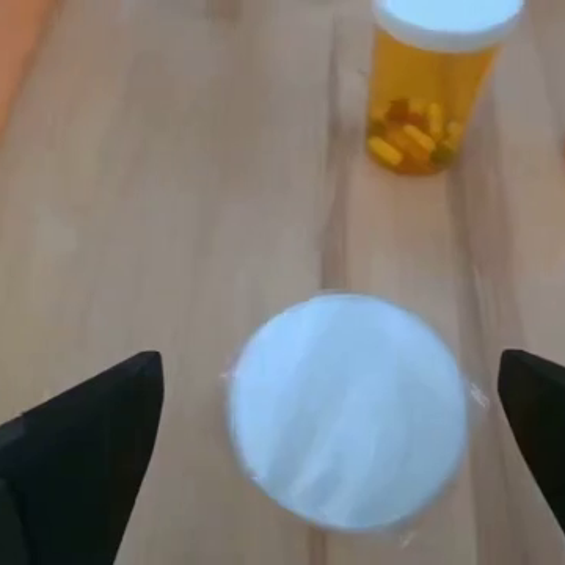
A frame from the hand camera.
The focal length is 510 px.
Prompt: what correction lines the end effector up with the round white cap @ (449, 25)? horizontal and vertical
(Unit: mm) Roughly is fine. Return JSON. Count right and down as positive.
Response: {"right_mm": 35, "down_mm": -76}

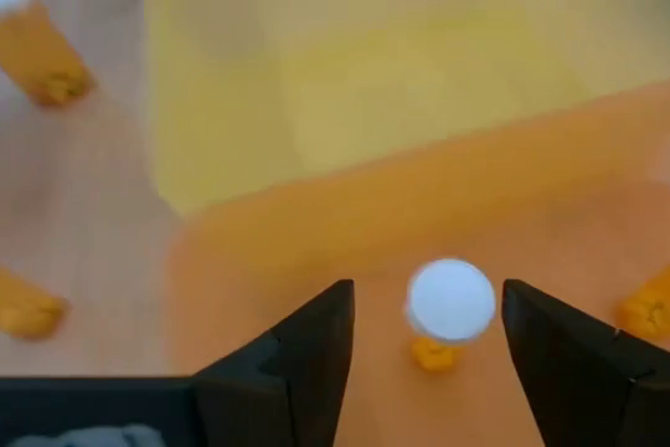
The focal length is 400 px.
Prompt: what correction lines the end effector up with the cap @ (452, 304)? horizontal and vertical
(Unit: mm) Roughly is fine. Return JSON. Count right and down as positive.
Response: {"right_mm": 9, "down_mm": 11}

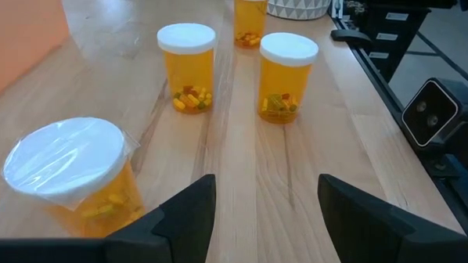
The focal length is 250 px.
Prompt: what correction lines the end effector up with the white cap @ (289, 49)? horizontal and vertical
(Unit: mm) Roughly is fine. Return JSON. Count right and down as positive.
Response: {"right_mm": 22, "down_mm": -56}

